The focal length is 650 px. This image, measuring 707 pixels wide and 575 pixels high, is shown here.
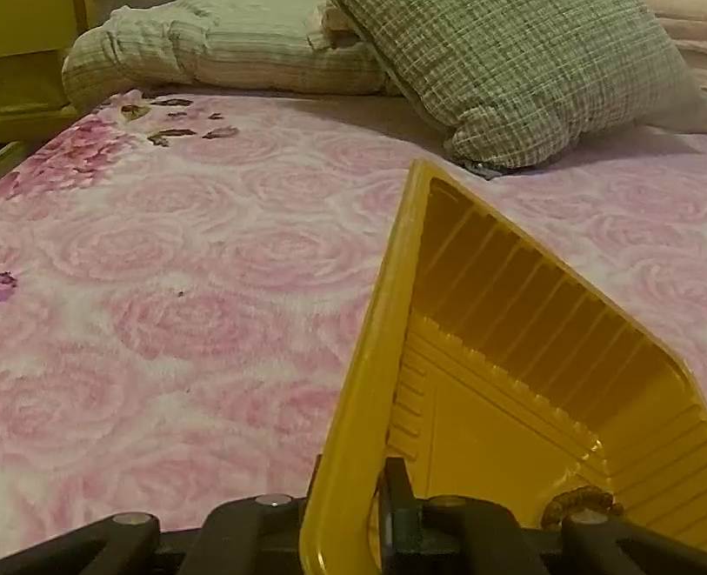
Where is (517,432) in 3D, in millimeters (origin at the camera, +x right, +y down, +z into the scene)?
(83, 73, 317)

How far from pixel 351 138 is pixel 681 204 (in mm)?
401

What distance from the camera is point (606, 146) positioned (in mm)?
817

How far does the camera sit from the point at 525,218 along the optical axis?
0.61 meters

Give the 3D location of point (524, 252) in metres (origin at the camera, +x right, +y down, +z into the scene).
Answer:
(0.090, -0.019, 0.334)

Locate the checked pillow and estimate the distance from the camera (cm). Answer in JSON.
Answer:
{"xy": [503, 24], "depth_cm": 70.8}

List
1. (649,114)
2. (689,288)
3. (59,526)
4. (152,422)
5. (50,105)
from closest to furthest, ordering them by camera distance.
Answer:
(59,526)
(152,422)
(689,288)
(649,114)
(50,105)

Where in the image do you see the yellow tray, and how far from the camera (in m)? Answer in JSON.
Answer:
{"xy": [522, 371], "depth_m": 0.352}

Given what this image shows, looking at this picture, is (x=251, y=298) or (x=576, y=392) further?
(x=251, y=298)

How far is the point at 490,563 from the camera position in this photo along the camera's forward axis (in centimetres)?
8.1

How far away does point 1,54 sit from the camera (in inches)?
47.32

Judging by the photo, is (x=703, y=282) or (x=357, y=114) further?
(x=357, y=114)

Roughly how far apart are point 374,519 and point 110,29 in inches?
39.97

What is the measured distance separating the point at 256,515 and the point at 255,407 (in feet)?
0.91

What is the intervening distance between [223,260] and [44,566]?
454 mm

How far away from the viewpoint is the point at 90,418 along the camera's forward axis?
353 mm

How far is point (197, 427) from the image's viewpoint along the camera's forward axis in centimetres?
35.4

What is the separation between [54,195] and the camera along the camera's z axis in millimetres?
621

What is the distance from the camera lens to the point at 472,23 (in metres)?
0.71
